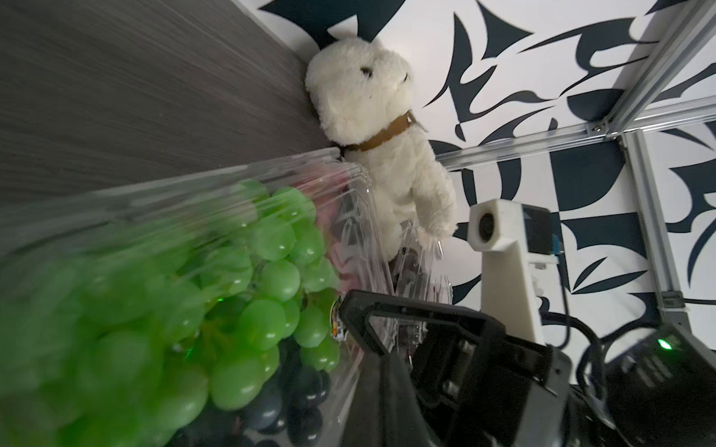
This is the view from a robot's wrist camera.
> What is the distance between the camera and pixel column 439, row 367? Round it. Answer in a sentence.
It's 0.15 m away.
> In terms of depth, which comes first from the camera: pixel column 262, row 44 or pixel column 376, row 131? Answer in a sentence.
I'd say pixel column 262, row 44.
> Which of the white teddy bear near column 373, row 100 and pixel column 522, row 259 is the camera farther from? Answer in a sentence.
It would be the white teddy bear near column 373, row 100.
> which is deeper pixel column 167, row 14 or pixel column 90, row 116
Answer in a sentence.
Pixel column 167, row 14 is deeper.
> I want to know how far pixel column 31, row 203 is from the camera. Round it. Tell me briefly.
Estimated at 0.13 m.
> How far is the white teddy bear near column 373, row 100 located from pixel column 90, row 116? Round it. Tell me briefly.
0.22 m
